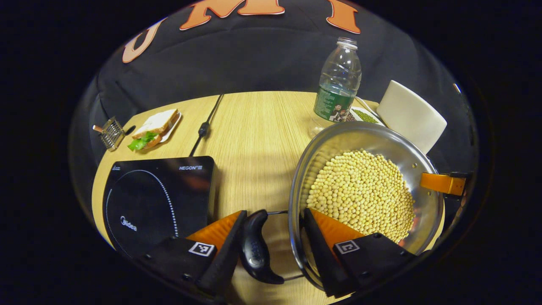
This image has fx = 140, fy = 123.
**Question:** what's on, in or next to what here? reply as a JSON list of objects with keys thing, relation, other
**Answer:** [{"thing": "pale yellow beans", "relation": "in", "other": "metal pan"}, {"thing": "induction cooktop", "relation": "on", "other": "wooden table"}, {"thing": "sandwich", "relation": "on", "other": "wooden table"}, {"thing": "clear bottle", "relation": "next to", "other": "white container"}]

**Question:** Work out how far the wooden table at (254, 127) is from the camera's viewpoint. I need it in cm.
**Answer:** 27.3cm

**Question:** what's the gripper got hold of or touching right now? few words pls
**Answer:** Apparently the pan, by its rim or handle

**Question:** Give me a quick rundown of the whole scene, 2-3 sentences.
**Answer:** A fisheye view of a light wooden table with a black Midea induction cooktop on the left and a metal pan full of pale yellow beans on the right. Towards the back there's a sandwich with lettuce, a small metal grater-like item, a clear bottle with a green label and a white container. Behind the table is a dark backdrop with large orange letters, and black and orange gripper fingers reach in from the bottom.

